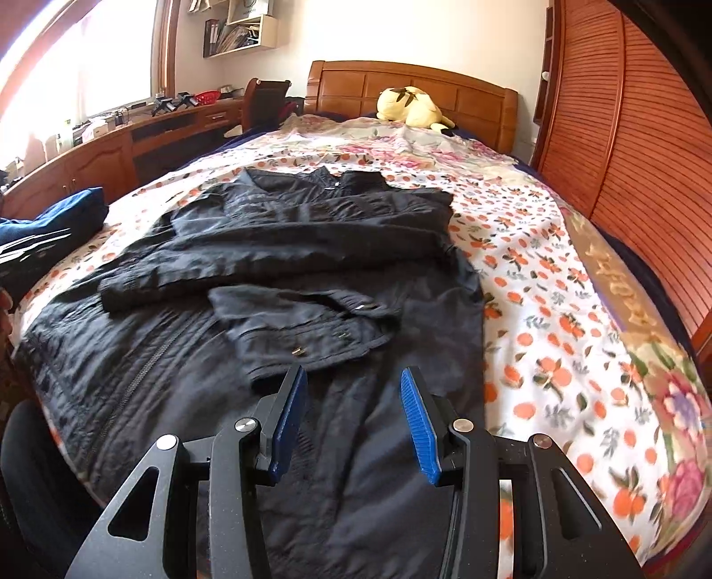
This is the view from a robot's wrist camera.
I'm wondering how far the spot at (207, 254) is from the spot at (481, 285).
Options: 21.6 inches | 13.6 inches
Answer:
13.6 inches
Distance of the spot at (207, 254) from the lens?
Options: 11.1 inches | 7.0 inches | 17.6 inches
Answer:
11.1 inches
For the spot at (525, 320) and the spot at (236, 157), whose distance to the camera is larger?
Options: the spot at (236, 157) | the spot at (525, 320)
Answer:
the spot at (236, 157)
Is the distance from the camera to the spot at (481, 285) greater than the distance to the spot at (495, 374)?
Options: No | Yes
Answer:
Yes
